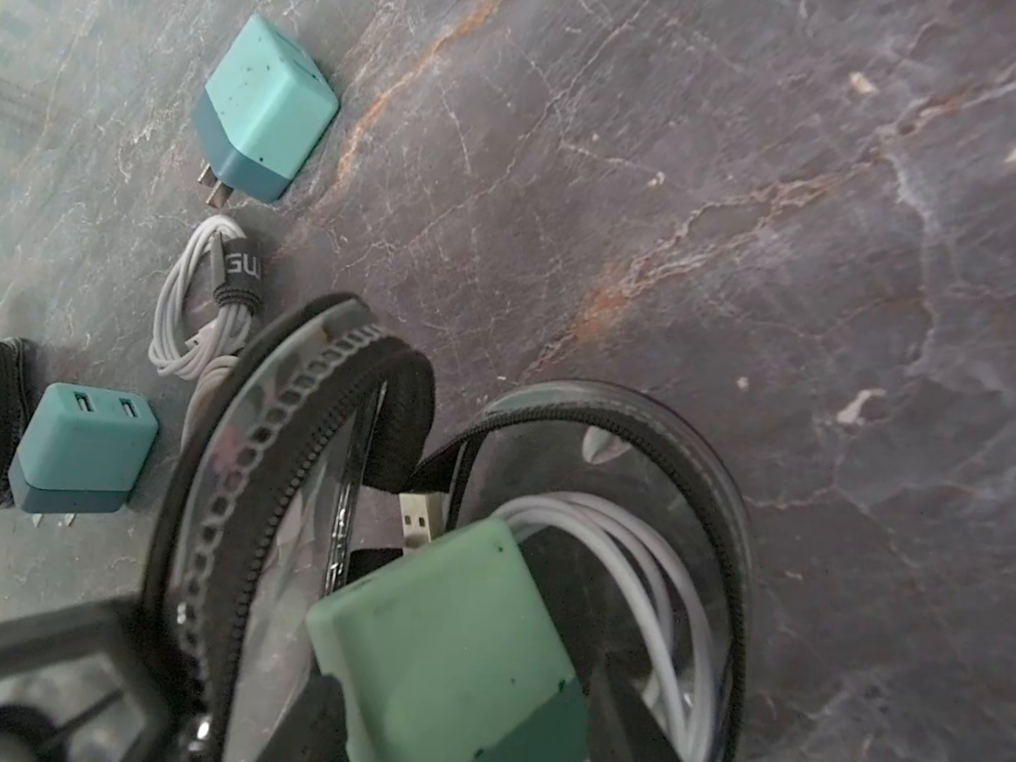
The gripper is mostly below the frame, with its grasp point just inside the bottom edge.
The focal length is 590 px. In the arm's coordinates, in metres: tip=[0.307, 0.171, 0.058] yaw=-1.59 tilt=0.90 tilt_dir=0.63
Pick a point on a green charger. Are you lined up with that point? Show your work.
Green charger: pixel (431, 632)
Spot straight below the gripper: (482, 713)
Error right in the picture ≈ -0.008 m
Error up in the picture ≈ 0.012 m
Picture right, in the arm's axes = (cos(yaw), sin(yaw)) = (cos(-1.59), sin(-1.59)) = (-0.019, -1.000)
Picture up, in the arm's axes = (-sin(yaw), cos(yaw)) = (1.000, -0.019)
Move = error right * picture right + error up * picture up = -0.008 * (-0.019, -1.000) + 0.012 * (1.000, -0.019) = (0.012, 0.008) m
Goal = tip + move = (0.307, 0.171) + (0.012, 0.008) = (0.319, 0.179) m
Length of the move = sqrt(0.012^2 + 0.008^2) = 0.014 m
Lined up (within 0.02 m)? 0.014 < 0.02, so yes
